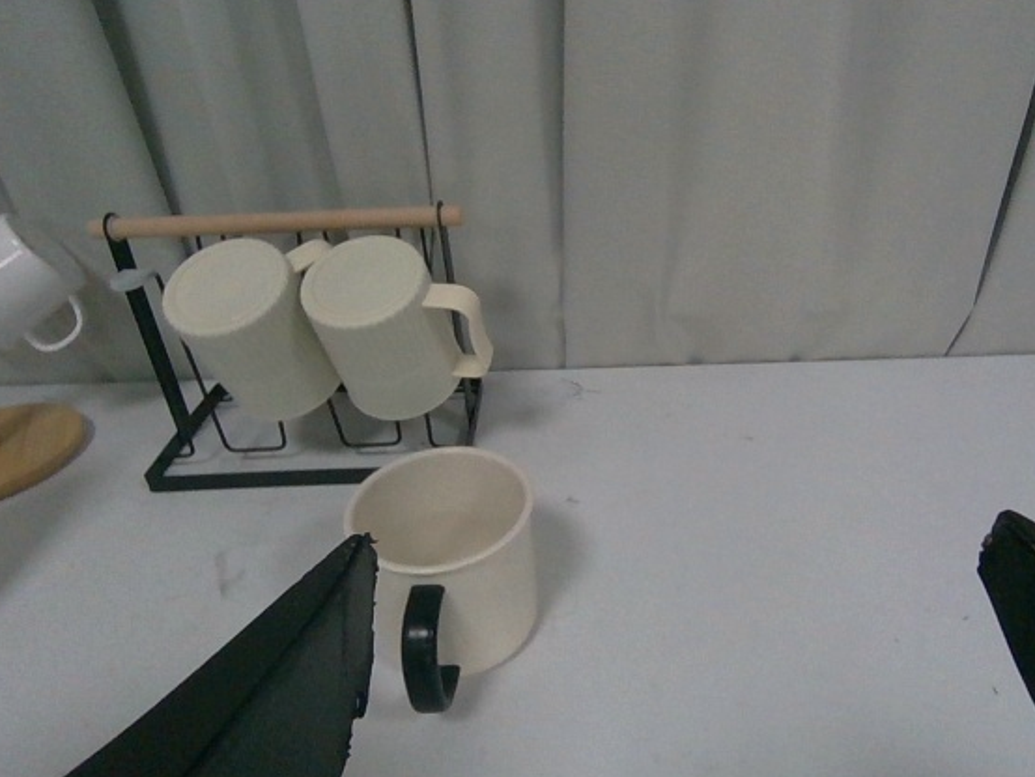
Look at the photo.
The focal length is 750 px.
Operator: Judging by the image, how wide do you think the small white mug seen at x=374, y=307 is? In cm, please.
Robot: The true width of the small white mug seen at x=374, y=307 is 9.1 centimeters.
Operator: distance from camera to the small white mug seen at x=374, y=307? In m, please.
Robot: In this image, the depth of the small white mug seen at x=374, y=307 is roughly 0.427 meters.
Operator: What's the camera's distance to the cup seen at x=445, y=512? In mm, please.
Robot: In this image, the depth of the cup seen at x=445, y=512 is roughly 436 millimeters.
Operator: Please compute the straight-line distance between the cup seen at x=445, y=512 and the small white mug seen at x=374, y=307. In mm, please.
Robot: Straight-line distance, the cup seen at x=445, y=512 to the small white mug seen at x=374, y=307: 126 millimeters.
